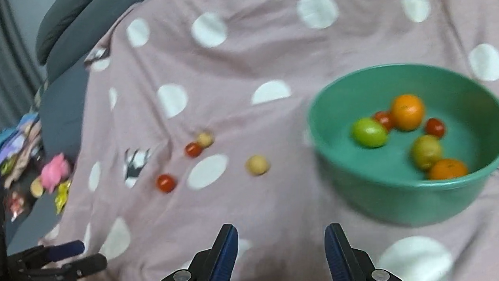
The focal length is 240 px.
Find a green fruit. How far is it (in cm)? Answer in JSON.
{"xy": [367, 132], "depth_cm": 27.2}
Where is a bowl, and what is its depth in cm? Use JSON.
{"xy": [380, 182], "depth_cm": 15.4}
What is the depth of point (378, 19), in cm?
36.4
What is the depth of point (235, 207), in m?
0.283
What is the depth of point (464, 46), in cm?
30.0
